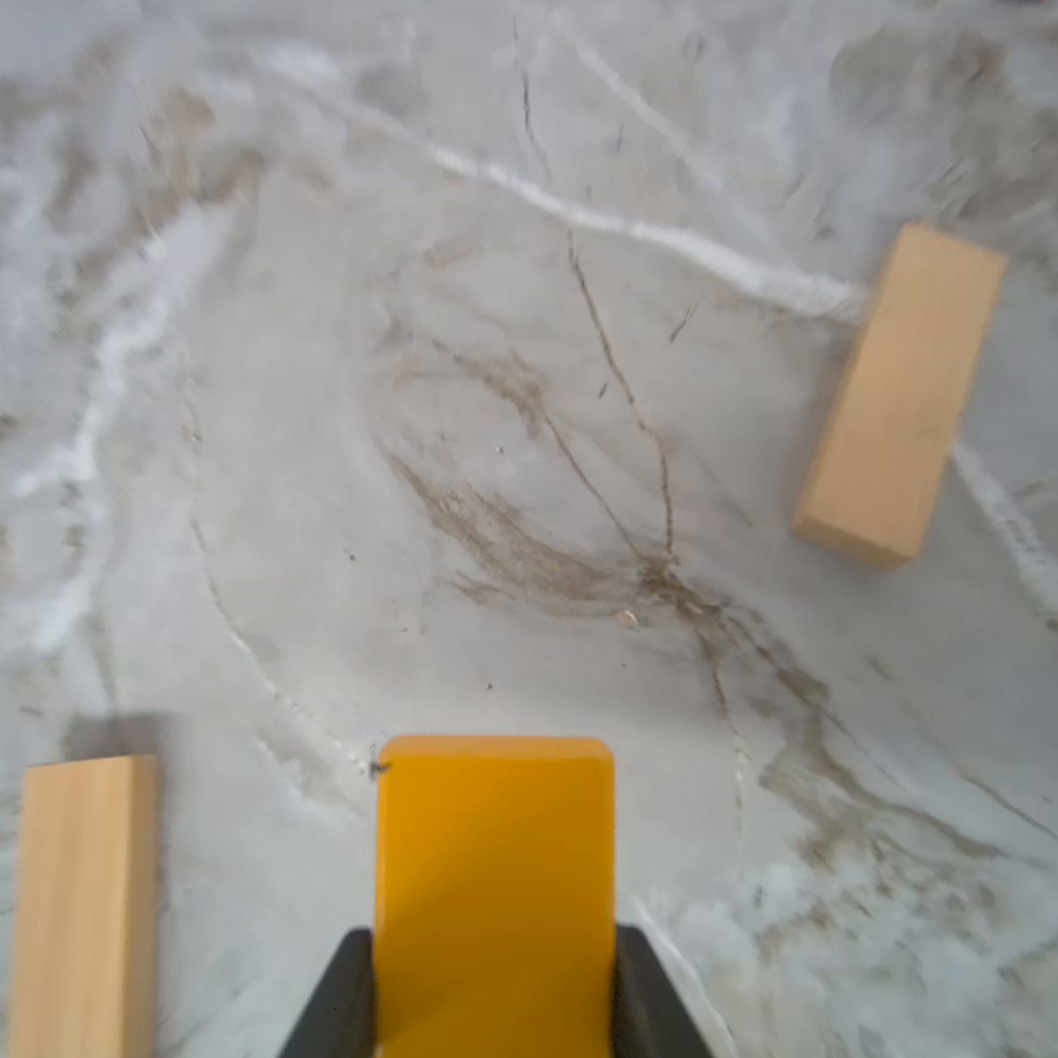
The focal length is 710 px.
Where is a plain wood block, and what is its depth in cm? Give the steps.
Position in the image: (84, 999)
Edges: (11, 972), (154, 978)
Size in pixels = √((154 − 11)² + (978 − 972)²) = 143 px
Actual size ≈ 3.3 cm
Depth = focal length × actual size / size in pixels = 710 × 3.3 / 143 = 16.4 cm
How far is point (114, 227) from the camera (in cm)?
23.3
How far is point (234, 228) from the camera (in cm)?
23.0
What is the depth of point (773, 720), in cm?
18.7
